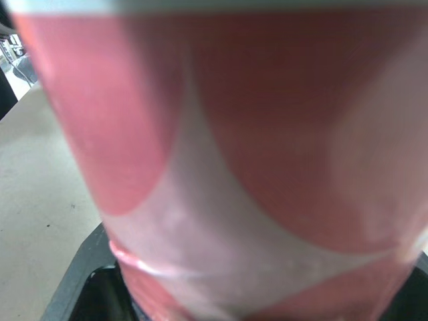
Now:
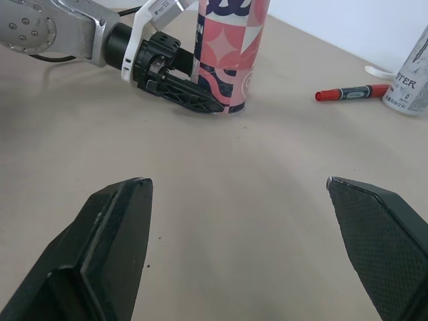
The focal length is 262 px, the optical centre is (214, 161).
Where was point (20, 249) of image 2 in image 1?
out of view
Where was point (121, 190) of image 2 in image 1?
on the gripper
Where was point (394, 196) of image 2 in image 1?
on the gripper
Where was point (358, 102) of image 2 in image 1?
out of view
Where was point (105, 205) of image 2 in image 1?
on the gripper
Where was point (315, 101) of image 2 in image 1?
out of view
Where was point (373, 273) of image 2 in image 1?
on the gripper
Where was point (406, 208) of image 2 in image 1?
on the gripper
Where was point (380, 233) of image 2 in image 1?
on the gripper
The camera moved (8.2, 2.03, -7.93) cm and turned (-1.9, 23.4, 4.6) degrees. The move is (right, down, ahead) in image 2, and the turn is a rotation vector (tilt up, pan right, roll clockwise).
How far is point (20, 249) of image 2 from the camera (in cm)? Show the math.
In image 1: out of view, so can't triangulate
Estimated depth ≈ 14.7 cm
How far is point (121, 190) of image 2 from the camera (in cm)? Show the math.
In image 1: it moves with the camera, so can't triangulate
Estimated depth ≈ 7.6 cm
